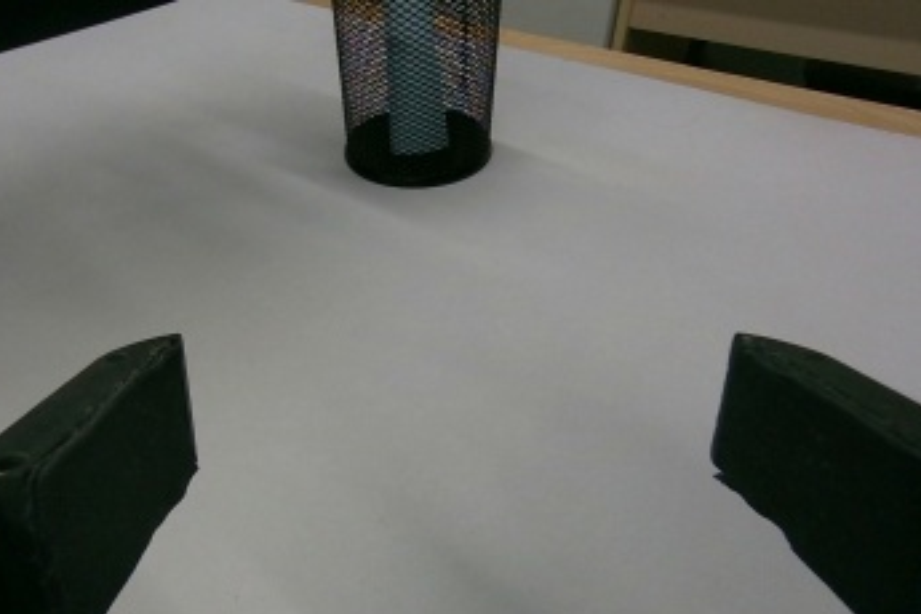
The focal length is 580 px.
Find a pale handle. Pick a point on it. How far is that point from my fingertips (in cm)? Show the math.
Where the fingertips would meet: pixel (448, 353), depth ≈ 11.2 cm
Pale handle: pixel (417, 81), depth ≈ 26.6 cm
Ahead = object depth − fingertip depth = 26.6 − 11.2 = 15.4 cm
Right of the fingertips ≈ -0.2 cm
Down from the fingertips ≈ -11.6 cm
Distance = √(ahead² + right² + down²) = √(15.4² + (-0.2)² + (-11.6)²) = 19.3 cm
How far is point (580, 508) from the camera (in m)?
0.168
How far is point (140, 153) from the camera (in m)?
0.346
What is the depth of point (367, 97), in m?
0.280
